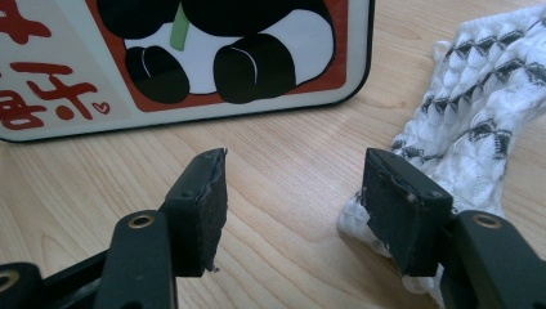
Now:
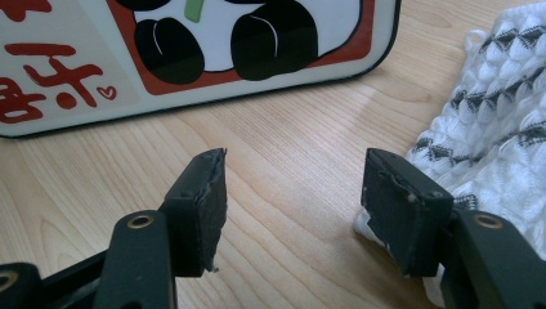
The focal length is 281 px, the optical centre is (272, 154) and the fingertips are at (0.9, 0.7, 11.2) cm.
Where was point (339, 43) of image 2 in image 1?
[315, 73]
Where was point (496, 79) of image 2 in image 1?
[458, 84]
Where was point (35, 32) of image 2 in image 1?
[36, 53]
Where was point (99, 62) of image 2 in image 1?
[94, 81]
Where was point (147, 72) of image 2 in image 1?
[137, 92]
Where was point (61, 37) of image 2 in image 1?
[59, 59]
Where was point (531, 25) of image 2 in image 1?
[484, 35]
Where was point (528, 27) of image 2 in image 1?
[482, 38]
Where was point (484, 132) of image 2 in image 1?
[449, 132]
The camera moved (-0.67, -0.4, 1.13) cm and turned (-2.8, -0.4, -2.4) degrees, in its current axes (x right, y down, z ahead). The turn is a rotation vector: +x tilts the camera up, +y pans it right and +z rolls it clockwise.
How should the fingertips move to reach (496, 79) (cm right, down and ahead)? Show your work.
Match in image 1: (458, 84)
Lens distortion: small
With the camera's turn undone = (458, 84) rotated by (2.8, 0.4, 2.4) degrees = (466, 77)
Parallax in x = 466 - 496 = -30 px
Pixels from centre = 466 - 272 = 194 px
Depth = (focal length · move right - pixels from centre · move ahead) / parallax = (281 · (-0.67) - 194 · 1.13) / (-30) = (-188.27 - 219.22) / (-30) = -407.49 / (-30) = 13.6 cm
Right of the camera ≈ 11.0 cm
Down from the camera ≈ -3.7 cm
Offset = (right, down, depth) - fingertips = (11.0, -3.7, 13.6) - (0.9, 0.7, 11.2) = (10.1, -4.4, 2.4) cm
Would closing now pinch that exact spot? no
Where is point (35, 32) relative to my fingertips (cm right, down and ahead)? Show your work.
Match in image 1: (36, 53)
Lens distortion: small
With the camera's turn undone = (36, 53) rotated by (2.8, 0.4, 2.4) degrees = (39, 28)
Parallax in x = 39 - 35 = 4 px, too small to triangulate
Estimated depth ≈ 16.3 cm
Right of the camera ≈ -13.9 cm
Down from the camera ≈ -7.1 cm
Offset = (right, down, depth) - fingertips = (-13.9, -7.1, 16.3) - (0.9, 0.7, 11.2) = (-14.8, -7.8, 5.1) cm
Would closing now pinch that exact spot? no
